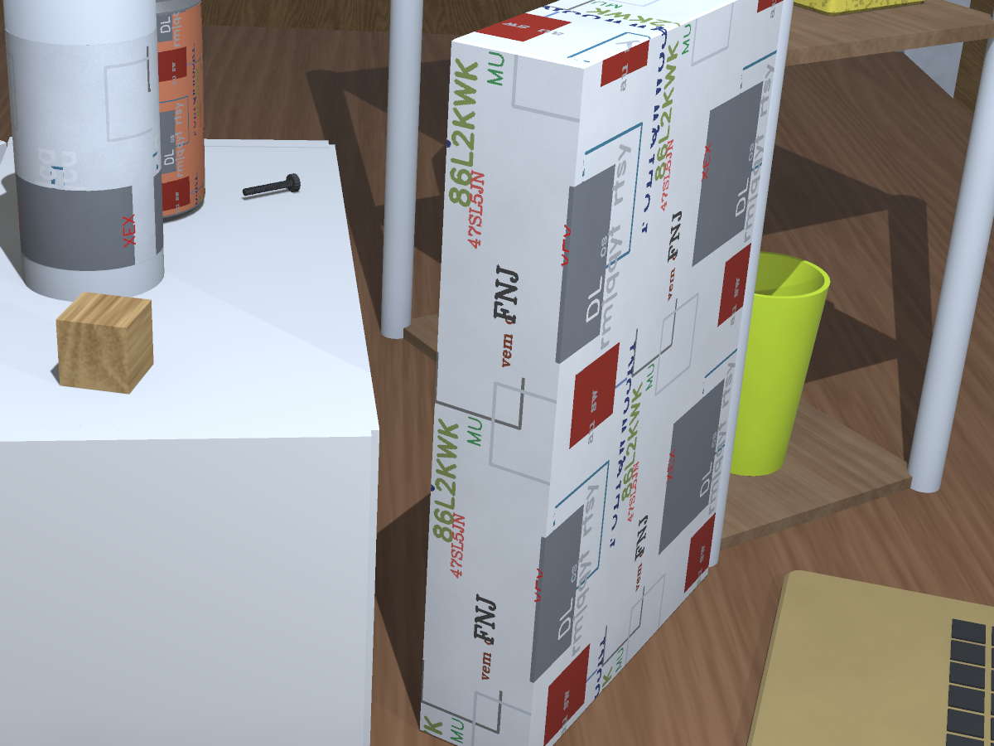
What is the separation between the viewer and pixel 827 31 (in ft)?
2.659

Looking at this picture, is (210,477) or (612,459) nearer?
(210,477)

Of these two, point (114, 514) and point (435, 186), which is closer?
point (114, 514)

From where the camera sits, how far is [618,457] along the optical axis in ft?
2.334

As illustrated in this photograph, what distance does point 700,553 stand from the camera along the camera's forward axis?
0.848 m

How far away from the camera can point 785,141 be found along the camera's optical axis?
5.098 feet

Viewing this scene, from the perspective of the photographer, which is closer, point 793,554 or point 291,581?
point 291,581

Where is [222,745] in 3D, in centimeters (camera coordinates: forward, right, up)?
(69.6, -11.4, -15.5)

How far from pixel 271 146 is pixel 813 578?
38.3cm

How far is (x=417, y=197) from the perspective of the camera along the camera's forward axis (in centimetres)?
135.9

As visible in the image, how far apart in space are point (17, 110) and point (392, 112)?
1.193ft

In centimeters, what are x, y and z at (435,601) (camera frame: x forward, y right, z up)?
(70.8, -2.6, -9.7)

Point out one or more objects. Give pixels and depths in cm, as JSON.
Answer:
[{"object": "bolt", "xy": [289, 183], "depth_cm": 87.9}]

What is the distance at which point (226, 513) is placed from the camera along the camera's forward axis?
648 mm

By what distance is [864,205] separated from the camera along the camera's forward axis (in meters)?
1.404

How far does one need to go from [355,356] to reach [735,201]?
187 millimetres

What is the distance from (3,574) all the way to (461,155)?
0.240 metres

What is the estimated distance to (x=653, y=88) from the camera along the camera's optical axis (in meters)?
0.640
